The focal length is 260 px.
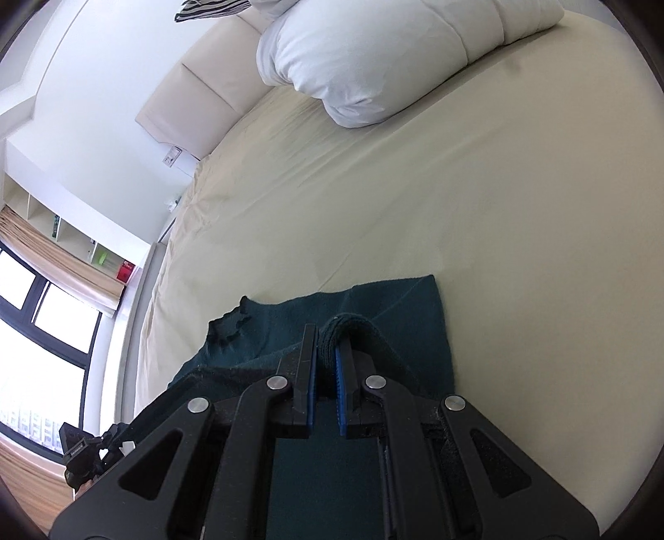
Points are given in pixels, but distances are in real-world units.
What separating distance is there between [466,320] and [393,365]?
0.324 feet

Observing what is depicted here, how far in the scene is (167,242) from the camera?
171.7 centimetres

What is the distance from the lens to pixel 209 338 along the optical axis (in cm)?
37.9

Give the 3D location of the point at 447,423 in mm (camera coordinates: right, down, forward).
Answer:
(34, 43, 55)

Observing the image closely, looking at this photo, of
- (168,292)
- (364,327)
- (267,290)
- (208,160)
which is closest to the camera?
(364,327)

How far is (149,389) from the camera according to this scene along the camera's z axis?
458 millimetres

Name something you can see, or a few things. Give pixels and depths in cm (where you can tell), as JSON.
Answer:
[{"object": "whole bed", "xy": [498, 207], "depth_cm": 19.4}, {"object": "window", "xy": [50, 299]}]

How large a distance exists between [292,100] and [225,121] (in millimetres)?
845

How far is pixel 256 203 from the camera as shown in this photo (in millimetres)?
501

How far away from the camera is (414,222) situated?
252mm

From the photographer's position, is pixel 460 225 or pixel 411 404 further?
pixel 460 225

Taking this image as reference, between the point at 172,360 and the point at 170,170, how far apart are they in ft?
6.048

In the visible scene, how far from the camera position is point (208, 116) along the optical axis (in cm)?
131.6

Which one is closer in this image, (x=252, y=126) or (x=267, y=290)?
(x=267, y=290)

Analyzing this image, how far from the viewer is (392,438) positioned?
5.2 centimetres

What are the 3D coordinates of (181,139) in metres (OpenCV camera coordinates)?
(-0.988, -0.887, 1.391)

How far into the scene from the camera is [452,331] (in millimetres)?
182

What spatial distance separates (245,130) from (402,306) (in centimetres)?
116.3
